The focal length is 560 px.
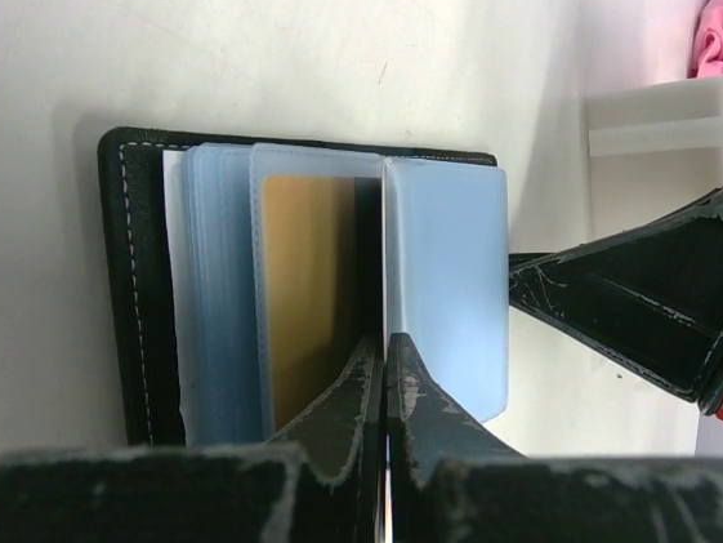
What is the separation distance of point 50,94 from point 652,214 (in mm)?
284

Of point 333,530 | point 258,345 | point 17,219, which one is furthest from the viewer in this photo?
point 258,345

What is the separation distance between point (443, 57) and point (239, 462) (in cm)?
19.1

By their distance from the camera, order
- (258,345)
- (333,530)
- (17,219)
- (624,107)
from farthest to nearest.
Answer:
(624,107), (258,345), (17,219), (333,530)

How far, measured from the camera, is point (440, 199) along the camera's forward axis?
0.587ft

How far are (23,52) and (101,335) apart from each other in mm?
53

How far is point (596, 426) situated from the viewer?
342 millimetres

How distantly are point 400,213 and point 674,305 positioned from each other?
0.334 ft

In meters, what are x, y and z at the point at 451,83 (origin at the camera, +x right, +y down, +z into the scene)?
(0.033, -0.069, 0.202)

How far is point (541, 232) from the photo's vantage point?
266 millimetres

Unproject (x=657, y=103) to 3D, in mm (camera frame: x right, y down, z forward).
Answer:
(151, -85, 274)

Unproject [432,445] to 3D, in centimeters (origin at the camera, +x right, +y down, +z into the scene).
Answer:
(1.0, 2.4, 7.7)

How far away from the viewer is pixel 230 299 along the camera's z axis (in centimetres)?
12.0

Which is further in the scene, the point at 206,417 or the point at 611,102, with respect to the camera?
the point at 611,102

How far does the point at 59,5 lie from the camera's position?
0.105 meters

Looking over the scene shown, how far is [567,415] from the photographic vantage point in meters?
0.305

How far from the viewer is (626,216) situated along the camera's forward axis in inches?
11.90

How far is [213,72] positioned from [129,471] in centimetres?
11.3

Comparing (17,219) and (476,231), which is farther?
(476,231)

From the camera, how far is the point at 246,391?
0.125 metres

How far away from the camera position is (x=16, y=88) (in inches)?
3.94

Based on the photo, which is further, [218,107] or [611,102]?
[611,102]

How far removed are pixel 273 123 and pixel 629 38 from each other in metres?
0.313
